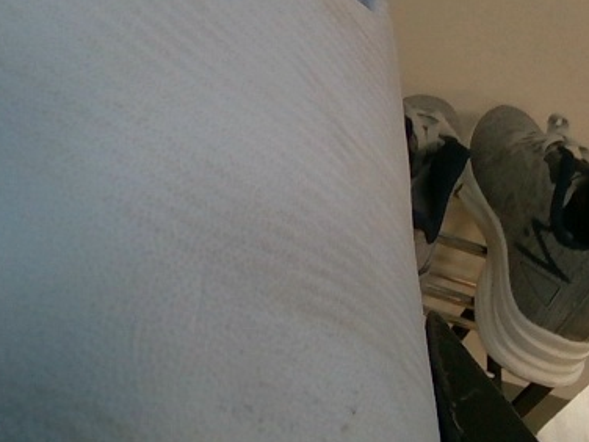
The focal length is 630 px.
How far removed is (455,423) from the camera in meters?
0.068

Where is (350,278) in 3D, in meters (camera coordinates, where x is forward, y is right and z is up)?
(0.068, 0.006, -0.006)

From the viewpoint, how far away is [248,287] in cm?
6.3

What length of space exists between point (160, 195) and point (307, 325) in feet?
0.064

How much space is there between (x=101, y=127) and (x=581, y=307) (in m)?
0.297

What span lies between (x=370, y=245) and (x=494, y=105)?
1.375 ft

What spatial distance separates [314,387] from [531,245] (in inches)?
11.44

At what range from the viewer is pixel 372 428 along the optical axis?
66 millimetres

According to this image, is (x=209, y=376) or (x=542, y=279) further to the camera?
(x=542, y=279)

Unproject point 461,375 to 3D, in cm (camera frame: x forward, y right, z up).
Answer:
(7.3, 2.0, -1.8)

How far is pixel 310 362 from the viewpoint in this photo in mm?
64

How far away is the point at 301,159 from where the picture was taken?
6.7cm

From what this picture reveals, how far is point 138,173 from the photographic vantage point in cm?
6.3

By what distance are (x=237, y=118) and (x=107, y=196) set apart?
0.049ft

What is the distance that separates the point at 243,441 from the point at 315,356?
0.41 inches

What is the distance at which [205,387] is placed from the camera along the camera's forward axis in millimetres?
60

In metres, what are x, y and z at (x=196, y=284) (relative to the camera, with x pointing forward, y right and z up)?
(0.062, -0.009, -0.006)

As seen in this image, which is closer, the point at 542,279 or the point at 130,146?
the point at 130,146

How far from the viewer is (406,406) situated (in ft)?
0.217

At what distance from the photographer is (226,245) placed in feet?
0.206
